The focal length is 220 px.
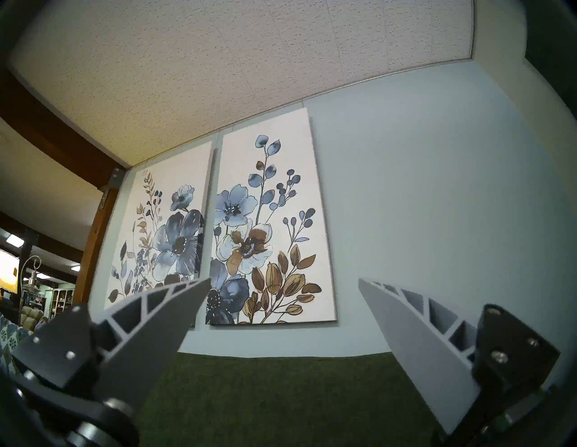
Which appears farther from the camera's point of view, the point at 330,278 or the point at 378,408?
the point at 330,278

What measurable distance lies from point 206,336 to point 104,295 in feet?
3.30

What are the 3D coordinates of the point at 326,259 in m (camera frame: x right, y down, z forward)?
(0.174, 0.162, 0.925)

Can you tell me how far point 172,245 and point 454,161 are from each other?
1563 millimetres

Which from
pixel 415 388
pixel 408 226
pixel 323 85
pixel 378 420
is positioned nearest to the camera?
pixel 378 420

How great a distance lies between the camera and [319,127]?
4.221ft

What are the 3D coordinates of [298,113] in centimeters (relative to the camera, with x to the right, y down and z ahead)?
(8.3, -67.9, 133.5)

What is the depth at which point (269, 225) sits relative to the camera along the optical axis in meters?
1.09

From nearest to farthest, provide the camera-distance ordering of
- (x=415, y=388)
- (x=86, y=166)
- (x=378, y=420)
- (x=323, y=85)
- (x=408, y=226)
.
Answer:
(x=378, y=420) < (x=415, y=388) < (x=408, y=226) < (x=323, y=85) < (x=86, y=166)

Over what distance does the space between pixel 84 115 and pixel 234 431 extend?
7.199 ft

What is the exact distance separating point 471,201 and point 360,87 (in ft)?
3.16

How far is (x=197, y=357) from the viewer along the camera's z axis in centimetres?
63.4

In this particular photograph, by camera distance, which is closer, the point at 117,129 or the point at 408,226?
the point at 408,226

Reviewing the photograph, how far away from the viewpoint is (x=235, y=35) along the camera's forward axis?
1093mm

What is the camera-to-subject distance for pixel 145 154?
1.83 m

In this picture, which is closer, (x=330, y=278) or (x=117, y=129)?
(x=330, y=278)

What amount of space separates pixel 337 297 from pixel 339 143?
2.652 feet

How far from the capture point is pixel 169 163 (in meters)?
1.64

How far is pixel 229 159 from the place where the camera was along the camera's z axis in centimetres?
138.5

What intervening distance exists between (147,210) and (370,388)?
65.46 inches

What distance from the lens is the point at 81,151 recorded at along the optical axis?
1581 millimetres

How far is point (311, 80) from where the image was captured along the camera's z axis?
136.8 cm

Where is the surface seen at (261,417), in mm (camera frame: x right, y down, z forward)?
(-54, 446, 434)
